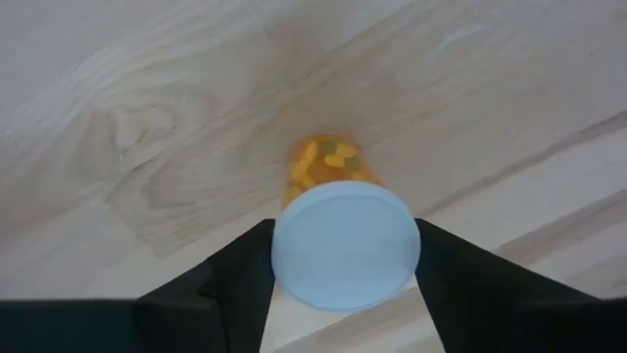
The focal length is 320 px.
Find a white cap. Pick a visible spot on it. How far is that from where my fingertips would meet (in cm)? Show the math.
Where the fingertips would meet: pixel (345, 234), depth ≈ 11.0 cm
White cap: pixel (347, 235), depth ≈ 9.0 cm
Ahead = object depth − fingertip depth = 9.0 − 11.0 = -2.0 cm
Right of the fingertips ≈ -0.1 cm
Down from the fingertips ≈ -0.3 cm
Distance = √(ahead² + right² + down²) = √((-2.0)² + (-0.1)² + (-0.3)²) = 2.0 cm
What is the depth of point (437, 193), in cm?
16.8
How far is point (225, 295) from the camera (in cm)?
6.2
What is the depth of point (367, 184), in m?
0.090
